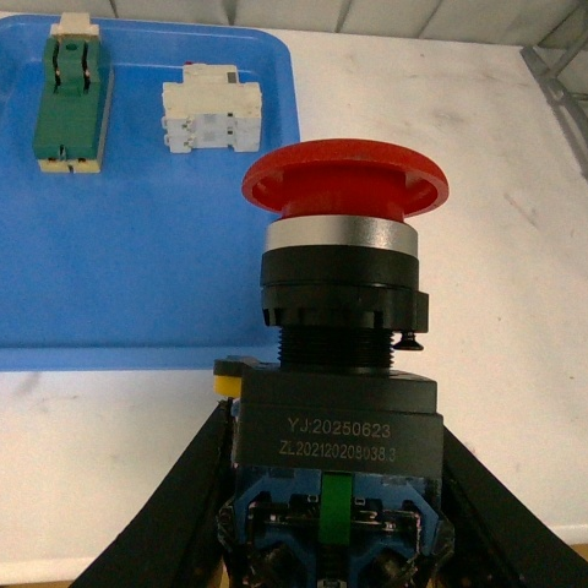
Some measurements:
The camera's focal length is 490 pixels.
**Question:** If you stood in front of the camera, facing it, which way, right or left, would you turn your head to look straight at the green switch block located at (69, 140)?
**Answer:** right

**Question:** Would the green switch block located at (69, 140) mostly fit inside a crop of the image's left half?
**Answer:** yes

